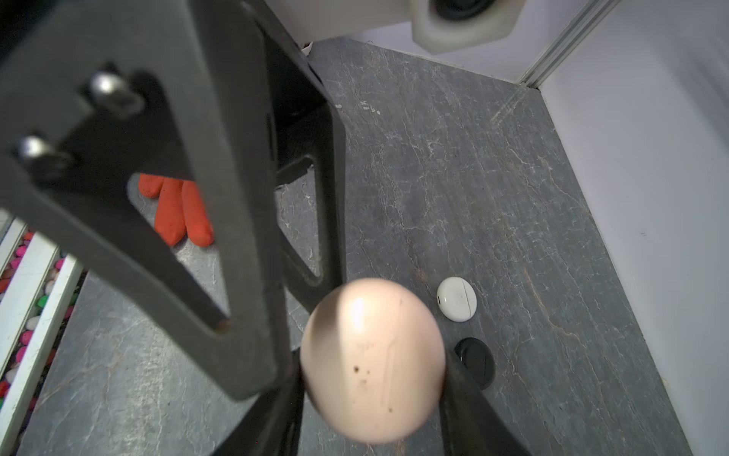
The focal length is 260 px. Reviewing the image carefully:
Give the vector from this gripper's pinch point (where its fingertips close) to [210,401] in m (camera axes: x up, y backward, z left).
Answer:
(-0.099, -0.129, 0.137)

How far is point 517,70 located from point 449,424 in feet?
2.444

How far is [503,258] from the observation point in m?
0.373

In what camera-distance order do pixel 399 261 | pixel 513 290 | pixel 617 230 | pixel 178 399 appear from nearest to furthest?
pixel 178 399 < pixel 399 261 < pixel 513 290 < pixel 617 230

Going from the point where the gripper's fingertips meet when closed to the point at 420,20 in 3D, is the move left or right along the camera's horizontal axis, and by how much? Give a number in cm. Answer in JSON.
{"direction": "right", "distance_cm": 1.7}

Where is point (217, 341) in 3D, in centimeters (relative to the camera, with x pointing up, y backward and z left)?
(-2.5, -5.6, 3.3)

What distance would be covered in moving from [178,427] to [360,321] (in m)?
0.241

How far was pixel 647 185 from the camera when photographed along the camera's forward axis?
0.422m

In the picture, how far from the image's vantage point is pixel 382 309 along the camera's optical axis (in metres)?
0.083

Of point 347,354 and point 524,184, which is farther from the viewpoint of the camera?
point 524,184

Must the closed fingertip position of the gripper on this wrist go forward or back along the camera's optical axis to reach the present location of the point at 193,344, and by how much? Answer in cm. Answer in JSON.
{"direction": "back", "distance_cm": 3.7}

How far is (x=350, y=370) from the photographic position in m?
0.080

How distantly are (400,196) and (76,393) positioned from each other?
0.360m

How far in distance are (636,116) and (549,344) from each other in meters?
0.409

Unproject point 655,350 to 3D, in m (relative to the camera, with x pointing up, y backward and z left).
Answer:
(-0.185, -0.383, -0.430)

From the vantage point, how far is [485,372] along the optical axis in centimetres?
28.1

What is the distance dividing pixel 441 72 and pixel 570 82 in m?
0.294

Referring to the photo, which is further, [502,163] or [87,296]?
[502,163]

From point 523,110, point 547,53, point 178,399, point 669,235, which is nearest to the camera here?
point 178,399

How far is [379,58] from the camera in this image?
0.480m

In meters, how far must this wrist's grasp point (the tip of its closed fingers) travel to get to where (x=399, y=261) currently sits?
0.235

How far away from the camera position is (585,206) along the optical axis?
473mm

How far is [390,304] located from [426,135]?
0.392 m

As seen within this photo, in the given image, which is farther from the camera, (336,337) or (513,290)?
(513,290)

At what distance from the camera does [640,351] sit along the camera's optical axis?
1.231 ft

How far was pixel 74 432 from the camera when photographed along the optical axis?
0.195m

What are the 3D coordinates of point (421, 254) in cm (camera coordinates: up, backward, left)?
(-4.4, -33.8, -7.0)
